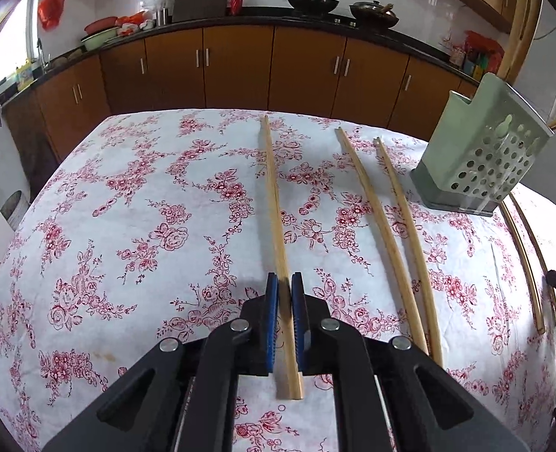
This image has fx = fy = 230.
- the point at (270, 404) depth value (meters): 0.089
- the point at (399, 316) camera depth (meters): 0.122
- depth reading for the point at (386, 57) (meters): 0.898
- point-to-point distance the point at (241, 292)–the point at (365, 330) (meters): 0.075
- distance from the point at (399, 316) to the point at (386, 57) (meters): 1.343
- the point at (365, 330) distance to camera (meters): 0.117
- camera depth of the point at (446, 286) (meters): 0.136
- farther from lens, the point at (259, 194) or the point at (241, 292): point at (259, 194)
